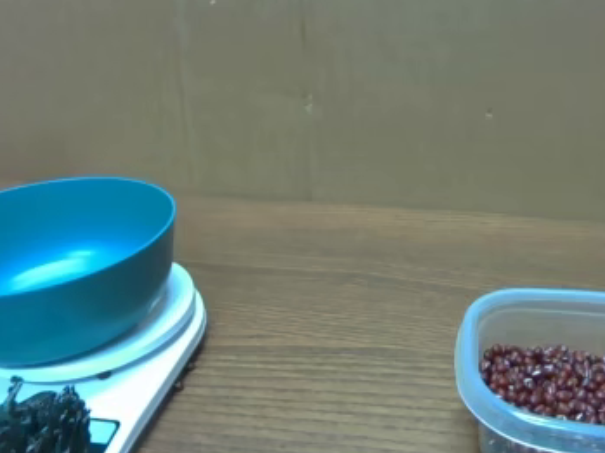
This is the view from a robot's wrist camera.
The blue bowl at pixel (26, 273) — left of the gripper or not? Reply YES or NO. YES
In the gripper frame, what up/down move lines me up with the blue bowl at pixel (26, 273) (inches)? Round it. Down 5 inches
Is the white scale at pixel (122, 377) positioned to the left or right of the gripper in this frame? Left
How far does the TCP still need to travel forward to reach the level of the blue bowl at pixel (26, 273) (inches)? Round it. 11 inches
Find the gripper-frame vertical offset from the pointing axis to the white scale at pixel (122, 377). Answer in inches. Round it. Down 6 inches
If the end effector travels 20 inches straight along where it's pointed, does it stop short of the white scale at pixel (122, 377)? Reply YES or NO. NO
